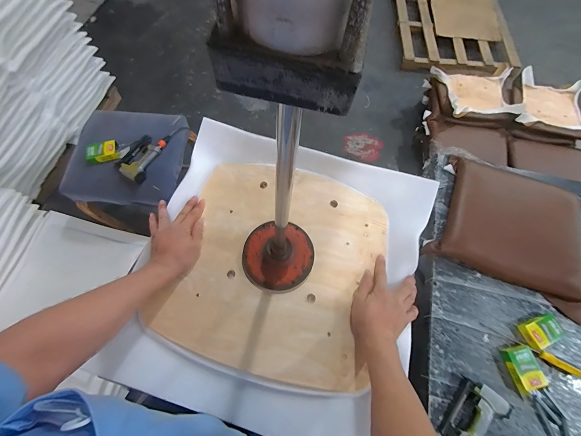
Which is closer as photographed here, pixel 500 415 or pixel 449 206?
pixel 500 415

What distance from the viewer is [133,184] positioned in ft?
3.677

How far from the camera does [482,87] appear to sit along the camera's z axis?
1.894 meters

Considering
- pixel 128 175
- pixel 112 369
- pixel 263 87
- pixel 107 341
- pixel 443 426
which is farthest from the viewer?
pixel 128 175

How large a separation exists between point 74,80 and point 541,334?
2607 mm

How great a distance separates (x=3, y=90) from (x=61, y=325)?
1665mm

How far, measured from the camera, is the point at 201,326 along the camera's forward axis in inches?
20.53

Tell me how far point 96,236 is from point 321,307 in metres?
1.183

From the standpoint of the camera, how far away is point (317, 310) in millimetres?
546

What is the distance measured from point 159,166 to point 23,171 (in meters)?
1.031

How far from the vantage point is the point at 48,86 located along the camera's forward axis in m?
1.555

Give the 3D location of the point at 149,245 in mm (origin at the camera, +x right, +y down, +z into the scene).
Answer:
(-300, 59, 579)

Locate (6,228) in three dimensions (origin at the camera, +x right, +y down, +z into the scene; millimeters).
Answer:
(-1204, 45, 1142)

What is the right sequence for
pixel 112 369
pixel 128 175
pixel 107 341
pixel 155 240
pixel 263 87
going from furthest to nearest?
pixel 128 175 → pixel 155 240 → pixel 112 369 → pixel 107 341 → pixel 263 87

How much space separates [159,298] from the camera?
0.540m

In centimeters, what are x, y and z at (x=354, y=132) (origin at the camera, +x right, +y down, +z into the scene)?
(51.1, -68.7, 223.0)

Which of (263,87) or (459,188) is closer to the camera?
(263,87)

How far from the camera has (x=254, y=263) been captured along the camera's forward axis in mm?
555

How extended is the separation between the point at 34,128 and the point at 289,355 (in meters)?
1.922

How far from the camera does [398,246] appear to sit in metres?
0.613

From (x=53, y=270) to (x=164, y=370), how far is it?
103.7 centimetres

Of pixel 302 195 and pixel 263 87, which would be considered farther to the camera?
pixel 302 195

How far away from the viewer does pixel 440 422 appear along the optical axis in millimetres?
794
